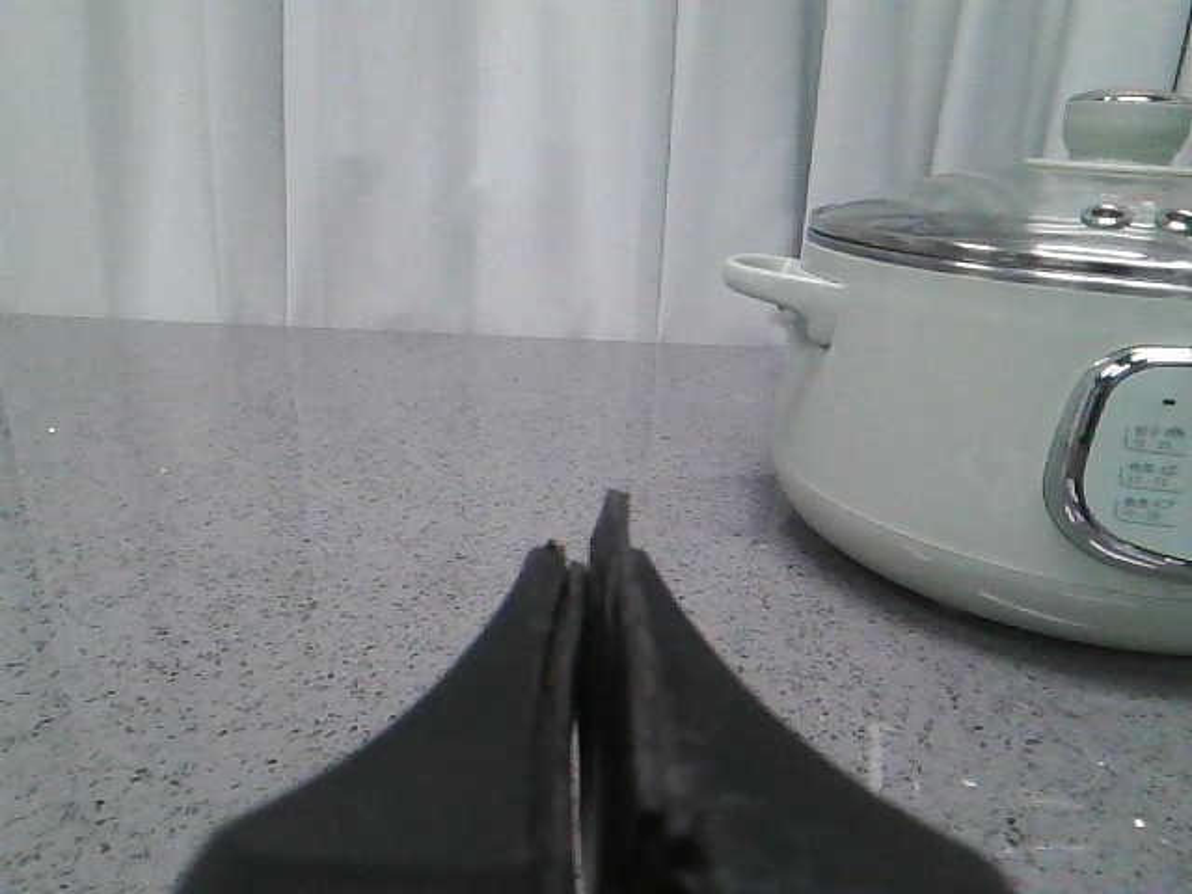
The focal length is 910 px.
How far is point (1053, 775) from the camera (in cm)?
26.3
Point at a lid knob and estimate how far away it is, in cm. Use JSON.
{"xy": [1127, 127], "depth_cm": 35.5}
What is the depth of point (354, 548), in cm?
38.5
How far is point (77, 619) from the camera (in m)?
0.323
